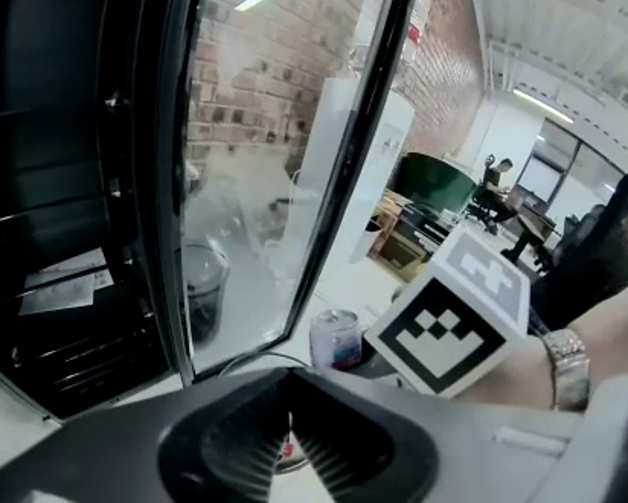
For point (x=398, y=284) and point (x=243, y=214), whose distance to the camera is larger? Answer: point (x=398, y=284)
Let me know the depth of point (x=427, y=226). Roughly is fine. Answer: around 1.23 m
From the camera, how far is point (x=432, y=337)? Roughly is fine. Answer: around 0.11 m
